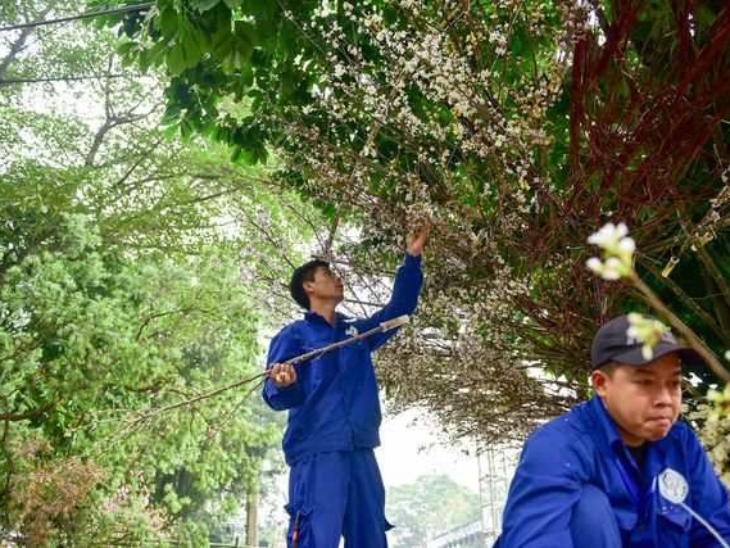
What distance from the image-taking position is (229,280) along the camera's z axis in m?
11.8

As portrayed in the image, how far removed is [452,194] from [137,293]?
363 inches

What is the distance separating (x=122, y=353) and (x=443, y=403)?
21.0ft

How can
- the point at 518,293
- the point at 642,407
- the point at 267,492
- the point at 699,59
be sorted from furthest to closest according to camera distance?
1. the point at 267,492
2. the point at 518,293
3. the point at 699,59
4. the point at 642,407

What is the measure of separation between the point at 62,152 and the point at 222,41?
1228cm

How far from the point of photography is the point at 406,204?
13.0 feet

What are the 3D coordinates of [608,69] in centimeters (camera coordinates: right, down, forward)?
(112, -94, 348)

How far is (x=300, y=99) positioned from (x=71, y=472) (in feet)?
13.9

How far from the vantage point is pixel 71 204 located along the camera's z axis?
12.4 m

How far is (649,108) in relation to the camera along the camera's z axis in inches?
118

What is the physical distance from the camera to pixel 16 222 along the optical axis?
447 inches

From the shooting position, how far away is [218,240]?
14.0m

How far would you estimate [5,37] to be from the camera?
14791 mm

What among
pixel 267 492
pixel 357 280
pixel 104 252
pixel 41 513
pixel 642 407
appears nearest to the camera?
pixel 642 407

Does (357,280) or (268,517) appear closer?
(357,280)

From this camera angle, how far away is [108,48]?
15199 mm

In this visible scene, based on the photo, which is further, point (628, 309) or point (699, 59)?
point (628, 309)

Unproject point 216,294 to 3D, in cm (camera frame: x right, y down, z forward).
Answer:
(-250, 34, 1275)

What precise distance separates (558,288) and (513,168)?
774mm

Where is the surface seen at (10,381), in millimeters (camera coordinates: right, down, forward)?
(-4428, 1347, 9481)

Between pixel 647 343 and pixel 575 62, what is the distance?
2289 millimetres

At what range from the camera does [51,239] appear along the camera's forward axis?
11582 mm

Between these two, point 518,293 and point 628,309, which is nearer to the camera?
point 518,293
